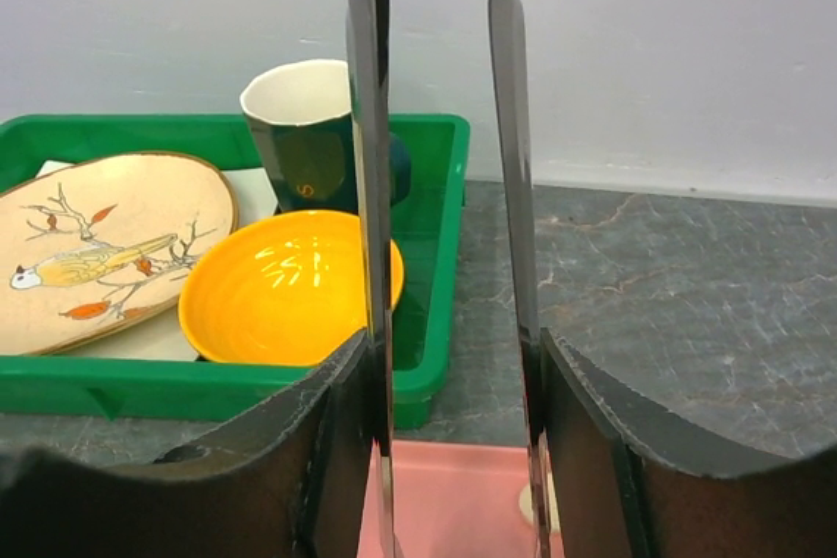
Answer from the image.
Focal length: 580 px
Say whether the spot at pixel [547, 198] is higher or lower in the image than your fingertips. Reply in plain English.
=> In the image, the spot at pixel [547, 198] appears higher than the fingertips.
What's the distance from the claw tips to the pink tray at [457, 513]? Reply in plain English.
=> Distance from the fingertips to the pink tray at [457, 513]: 164 millimeters.
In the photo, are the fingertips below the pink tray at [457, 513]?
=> No.
